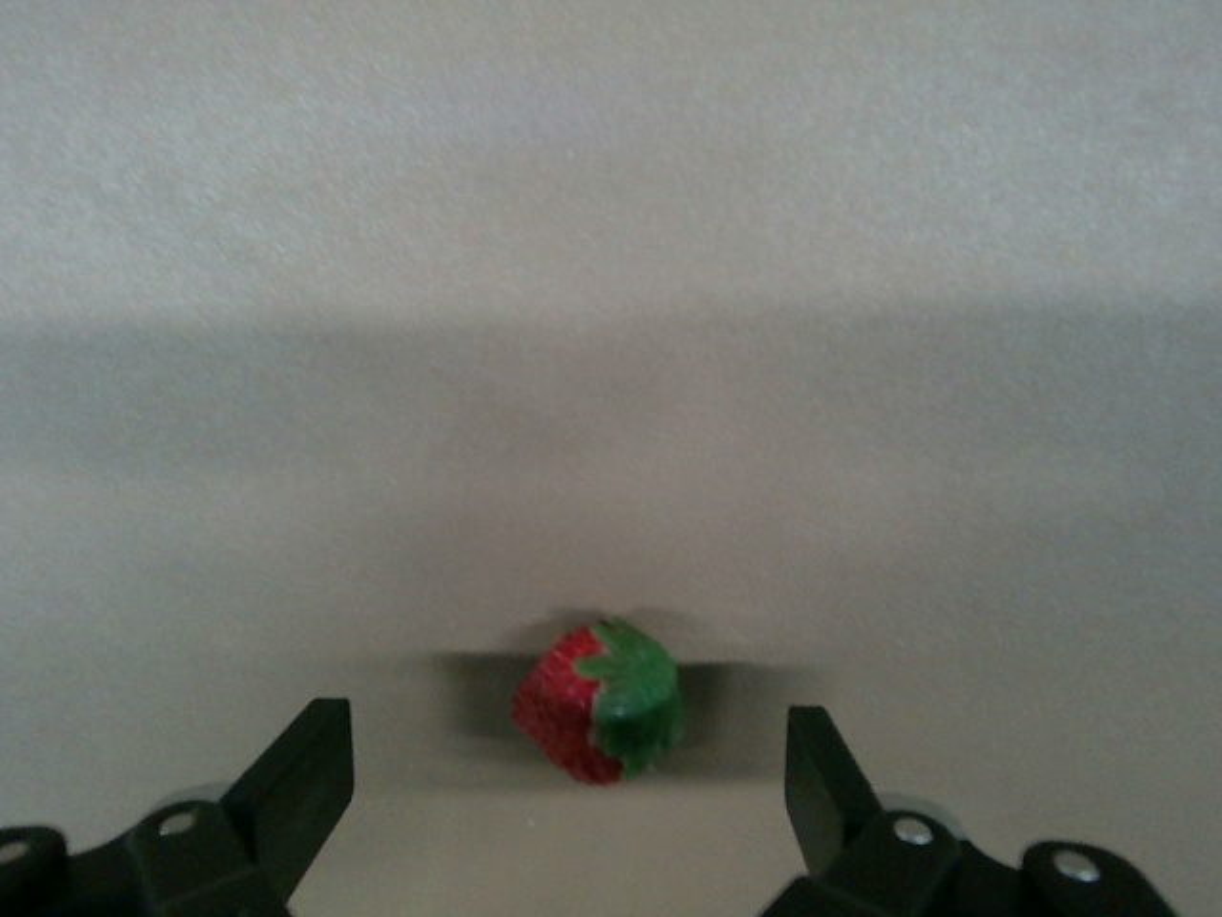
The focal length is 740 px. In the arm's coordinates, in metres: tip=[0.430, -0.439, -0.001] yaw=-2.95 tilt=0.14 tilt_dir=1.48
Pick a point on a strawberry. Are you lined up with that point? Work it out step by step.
Strawberry: at (600, 705)
Going straight down, the gripper lands at: (570, 746)
Gap right in the image ≈ 0.009 m
Gap up in the image ≈ 0.020 m
Image right, in the arm's axes = (cos(yaw), sin(yaw)) = (cos(-2.95), sin(-2.95)) = (-0.982, -0.190)
Image up, in the arm's axes = (-sin(yaw), cos(yaw)) = (0.190, -0.982)
Move = gap right × image right + gap up × image up = 0.009 × (-0.982, -0.190) + 0.020 × (0.190, -0.982) = (-0.005, -0.021) m
Target = tip + move = (0.430, -0.439) + (-0.005, -0.021) = (0.425, -0.460) m
Length of the move = √((-0.005)² + (-0.021)²) = 0.022 m
Lined up (within 0.02 m)? 0.022 ≥ 0.02, so no
